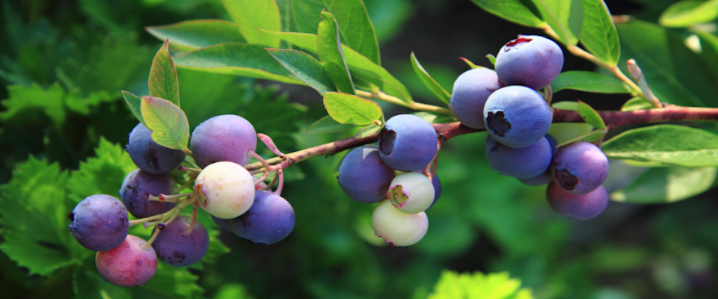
Going straight from the blueberry located at (262,220) to the unripe white blueberry located at (225,190) covers 12 millimetres.
Width-wise, the blueberry located at (262,220) comes in at 16 millimetres.
Looking through the camera, the blueberry located at (262,220) is about 103 millimetres away.
In reality, the unripe white blueberry located at (225,190) is 12 millimetres wide.
